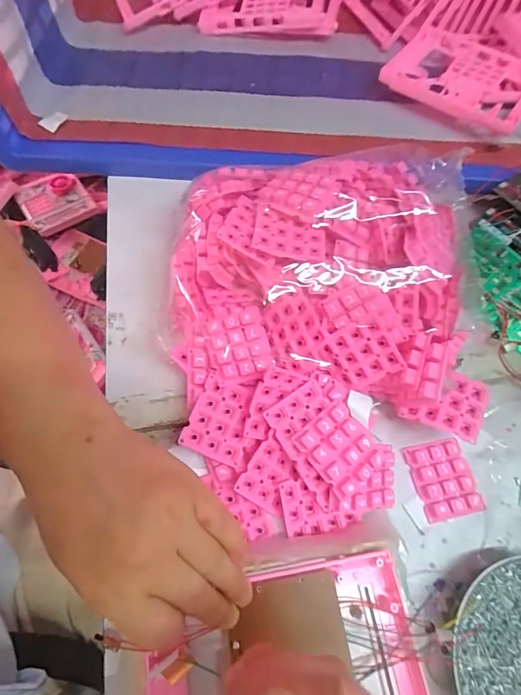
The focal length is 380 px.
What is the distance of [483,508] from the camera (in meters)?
0.31

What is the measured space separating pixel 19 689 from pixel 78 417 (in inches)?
6.40

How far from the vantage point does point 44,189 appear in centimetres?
81.0

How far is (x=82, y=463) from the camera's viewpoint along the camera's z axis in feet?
0.66

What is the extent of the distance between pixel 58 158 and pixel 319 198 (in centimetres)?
30.3

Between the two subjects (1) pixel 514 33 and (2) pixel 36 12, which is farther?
(1) pixel 514 33

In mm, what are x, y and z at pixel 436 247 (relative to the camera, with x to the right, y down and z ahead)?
(140, -79, 305)

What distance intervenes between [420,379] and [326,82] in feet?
1.35

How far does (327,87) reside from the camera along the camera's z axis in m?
0.48

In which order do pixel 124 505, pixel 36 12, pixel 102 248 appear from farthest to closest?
1. pixel 102 248
2. pixel 36 12
3. pixel 124 505

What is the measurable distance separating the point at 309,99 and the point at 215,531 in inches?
19.19

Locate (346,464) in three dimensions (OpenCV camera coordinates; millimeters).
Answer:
(63, 86, 281)

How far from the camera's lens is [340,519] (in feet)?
0.98

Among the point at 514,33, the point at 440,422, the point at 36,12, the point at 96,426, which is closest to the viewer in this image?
the point at 96,426

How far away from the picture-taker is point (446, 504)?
1.002ft

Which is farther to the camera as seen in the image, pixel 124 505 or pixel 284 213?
pixel 284 213

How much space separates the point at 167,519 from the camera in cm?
19.3

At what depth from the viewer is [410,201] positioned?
30.9 centimetres

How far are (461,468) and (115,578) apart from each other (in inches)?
10.59

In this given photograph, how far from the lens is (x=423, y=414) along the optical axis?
0.30 metres

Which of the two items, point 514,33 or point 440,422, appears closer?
point 440,422

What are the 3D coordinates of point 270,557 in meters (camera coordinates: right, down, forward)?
(0.007, 0.142, 0.259)
